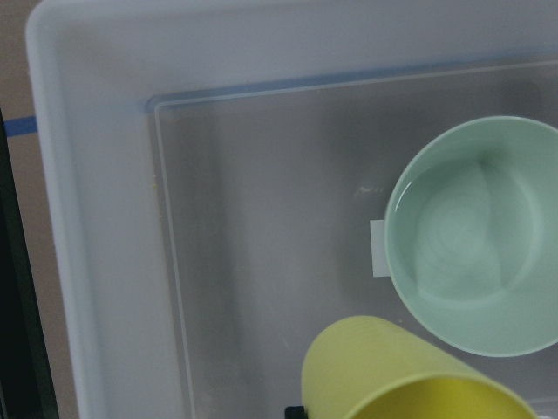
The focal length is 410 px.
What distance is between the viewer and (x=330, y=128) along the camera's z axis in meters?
0.24

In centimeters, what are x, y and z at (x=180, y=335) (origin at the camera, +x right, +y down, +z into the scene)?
(-6.0, 7.5, 24.7)

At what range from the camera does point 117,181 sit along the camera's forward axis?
0.20 m

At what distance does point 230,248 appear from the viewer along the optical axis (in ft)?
0.81

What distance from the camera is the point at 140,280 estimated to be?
0.706ft

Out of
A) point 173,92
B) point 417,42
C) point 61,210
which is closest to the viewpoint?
point 61,210

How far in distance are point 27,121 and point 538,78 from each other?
309mm

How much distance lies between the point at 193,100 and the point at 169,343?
0.480ft

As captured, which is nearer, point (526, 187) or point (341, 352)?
point (341, 352)

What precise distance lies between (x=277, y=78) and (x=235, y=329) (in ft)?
0.50

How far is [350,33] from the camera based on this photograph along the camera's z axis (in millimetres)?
191

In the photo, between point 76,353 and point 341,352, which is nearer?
point 76,353

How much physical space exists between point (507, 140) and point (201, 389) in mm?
228

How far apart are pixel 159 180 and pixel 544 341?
23.3cm

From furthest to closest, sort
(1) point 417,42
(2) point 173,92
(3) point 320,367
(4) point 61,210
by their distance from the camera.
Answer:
(2) point 173,92 > (1) point 417,42 > (3) point 320,367 > (4) point 61,210

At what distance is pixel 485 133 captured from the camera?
218 mm

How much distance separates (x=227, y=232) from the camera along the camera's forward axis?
0.805ft

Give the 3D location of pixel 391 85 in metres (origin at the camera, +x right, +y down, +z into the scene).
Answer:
(0.067, -0.076, 0.243)

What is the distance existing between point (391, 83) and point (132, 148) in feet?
0.51

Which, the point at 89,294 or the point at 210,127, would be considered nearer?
the point at 89,294

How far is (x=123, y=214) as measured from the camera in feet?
0.66

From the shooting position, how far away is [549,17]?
201mm

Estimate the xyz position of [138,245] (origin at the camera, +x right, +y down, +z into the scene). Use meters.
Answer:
(-0.075, 0.018, 0.217)
